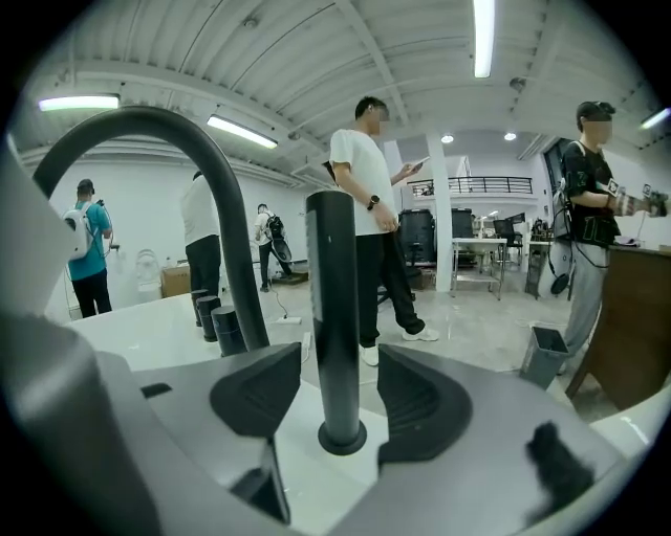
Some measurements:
### I'd like the distance from the camera to the surface at 427,201.
[1] 11.16 metres [2] 6.94 metres [3] 4.32 metres [4] 2.69 metres
[2] 6.94 metres

### The surface at 312,132 or the surface at 309,178: which one is farther away from the camera?
[1] the surface at 312,132 [2] the surface at 309,178
[2] the surface at 309,178

### Is the separation between the surface at 201,216 and the camera under 3 metres?
[1] No [2] Yes
[2] Yes

### How far away from the viewer does the surface at 445,286 sit?
[1] 1.42 metres [2] 3.32 metres [3] 2.17 metres
[3] 2.17 metres

